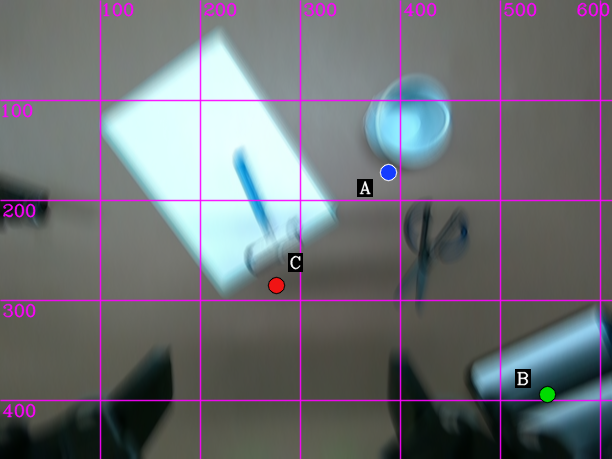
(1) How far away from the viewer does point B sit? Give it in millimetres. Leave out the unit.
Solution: 514
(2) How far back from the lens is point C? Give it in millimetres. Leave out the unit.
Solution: 589
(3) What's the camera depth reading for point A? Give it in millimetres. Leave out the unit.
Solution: 551
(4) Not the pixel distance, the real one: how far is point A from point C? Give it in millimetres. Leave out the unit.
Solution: 246
